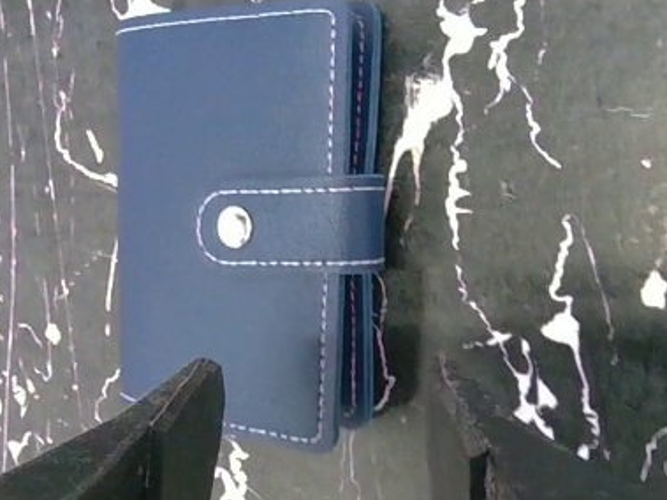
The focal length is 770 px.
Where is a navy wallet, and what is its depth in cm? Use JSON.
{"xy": [250, 185], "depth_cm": 17.5}
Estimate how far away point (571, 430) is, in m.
0.167
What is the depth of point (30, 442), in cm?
26.4
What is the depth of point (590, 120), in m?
0.159
